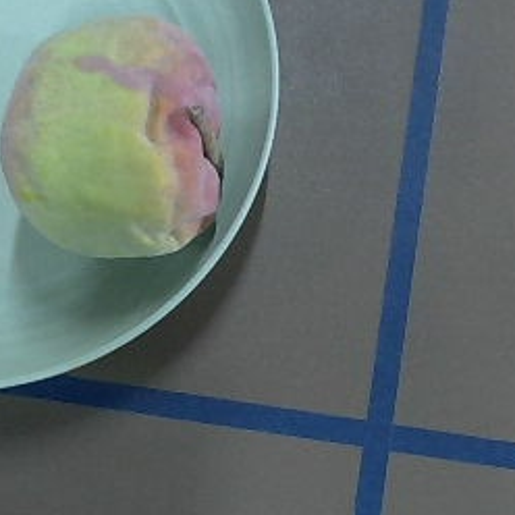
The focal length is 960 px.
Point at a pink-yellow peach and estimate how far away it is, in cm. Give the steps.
Location: (113, 136)
Edges: (112, 17), (112, 258)
Size in pixels = 258 − 17 = 241 px
Real size ≈ 7.9 cm
Depth = focal length × real size ÷ size in pixels = 960 × 7.9 ÷ 241 = 31.5 cm
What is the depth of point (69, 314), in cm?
35.7
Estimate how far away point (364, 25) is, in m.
0.384
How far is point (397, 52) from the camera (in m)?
0.383
